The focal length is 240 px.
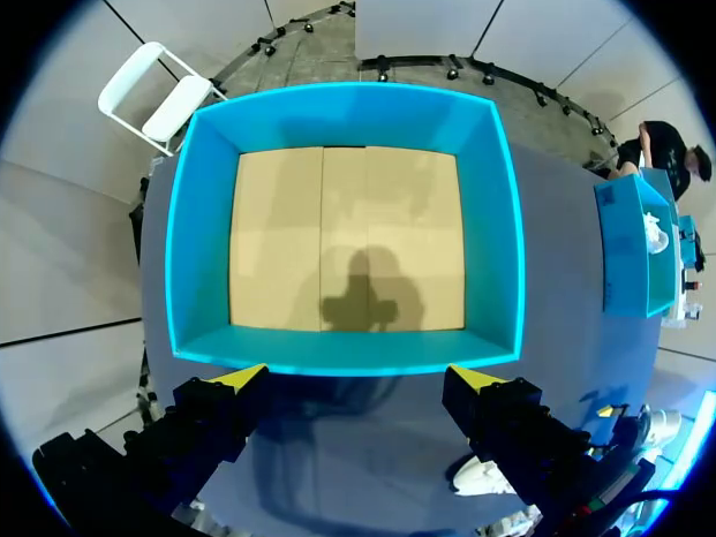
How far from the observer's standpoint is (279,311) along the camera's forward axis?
337 millimetres

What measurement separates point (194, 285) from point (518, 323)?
0.365 m

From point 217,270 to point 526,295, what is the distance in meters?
0.491

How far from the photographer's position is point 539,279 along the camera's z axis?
34.4cm

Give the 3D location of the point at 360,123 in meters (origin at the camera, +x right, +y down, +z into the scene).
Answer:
(0.003, -0.194, 0.286)

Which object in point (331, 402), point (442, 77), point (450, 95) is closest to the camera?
point (450, 95)

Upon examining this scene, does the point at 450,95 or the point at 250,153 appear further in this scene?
the point at 250,153

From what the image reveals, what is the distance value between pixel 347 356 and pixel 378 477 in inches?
12.62

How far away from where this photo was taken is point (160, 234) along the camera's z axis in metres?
0.346

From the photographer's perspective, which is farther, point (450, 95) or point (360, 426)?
point (360, 426)

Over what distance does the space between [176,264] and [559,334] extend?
620 millimetres

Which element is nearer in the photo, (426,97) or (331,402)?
(426,97)

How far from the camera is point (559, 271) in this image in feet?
1.132

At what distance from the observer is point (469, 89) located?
116.6cm

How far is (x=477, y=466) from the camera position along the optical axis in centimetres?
29.0

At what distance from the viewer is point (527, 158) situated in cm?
35.2

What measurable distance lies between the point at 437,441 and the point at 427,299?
0.867ft

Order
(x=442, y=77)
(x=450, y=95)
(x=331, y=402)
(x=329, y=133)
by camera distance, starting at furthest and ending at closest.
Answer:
(x=442, y=77)
(x=331, y=402)
(x=329, y=133)
(x=450, y=95)

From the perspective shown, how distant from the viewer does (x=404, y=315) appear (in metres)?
0.338

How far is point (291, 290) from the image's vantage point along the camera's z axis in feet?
1.111

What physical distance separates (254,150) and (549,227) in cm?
53.7

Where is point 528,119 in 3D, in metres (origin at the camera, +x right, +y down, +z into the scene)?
(1.202, -1.074, 1.165)

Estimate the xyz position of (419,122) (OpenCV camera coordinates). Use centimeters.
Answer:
(8.0, -19.4, 27.5)
